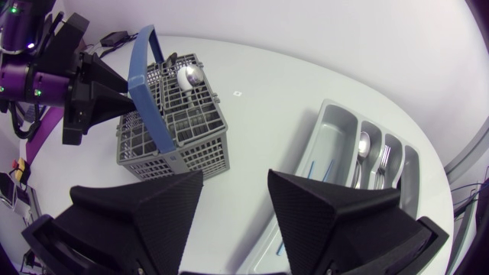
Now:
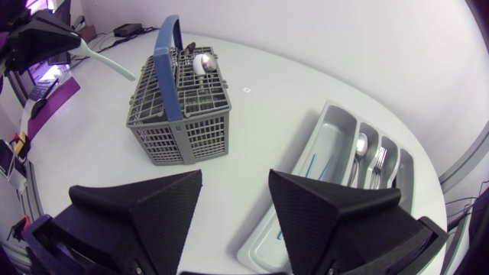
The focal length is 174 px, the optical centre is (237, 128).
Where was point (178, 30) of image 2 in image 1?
[156, 41]
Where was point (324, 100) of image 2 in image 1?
[321, 99]
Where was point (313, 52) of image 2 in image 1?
[306, 44]
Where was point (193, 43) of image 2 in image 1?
[175, 53]
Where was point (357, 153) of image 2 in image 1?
[359, 154]
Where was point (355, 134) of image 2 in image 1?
[357, 134]
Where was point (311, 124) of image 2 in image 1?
[309, 126]
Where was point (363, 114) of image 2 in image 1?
[364, 110]
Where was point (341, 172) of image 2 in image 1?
[344, 177]
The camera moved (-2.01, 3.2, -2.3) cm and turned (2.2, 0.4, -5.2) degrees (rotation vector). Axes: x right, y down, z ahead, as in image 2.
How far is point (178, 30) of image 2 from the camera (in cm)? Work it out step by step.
Match in image 1: (156, 41)
Lens distortion: too large to triangulate
Depth ≈ 30.2 cm
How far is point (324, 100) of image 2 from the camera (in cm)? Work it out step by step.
Match in image 1: (321, 99)
Lens distortion: too large to triangulate
Depth ≈ 44.1 cm
